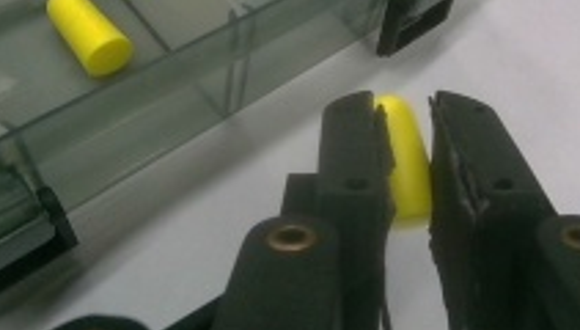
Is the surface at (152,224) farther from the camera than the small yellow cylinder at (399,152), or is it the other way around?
The surface at (152,224) sits farther back.

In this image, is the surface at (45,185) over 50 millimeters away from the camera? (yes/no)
yes

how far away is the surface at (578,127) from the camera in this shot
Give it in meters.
Somewhere near 0.171 meters.

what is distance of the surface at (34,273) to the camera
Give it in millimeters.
Roughly 133 millimeters.

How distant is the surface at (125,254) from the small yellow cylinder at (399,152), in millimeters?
Just about 72 millimeters.

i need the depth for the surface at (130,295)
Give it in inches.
Close to 5.3 inches.

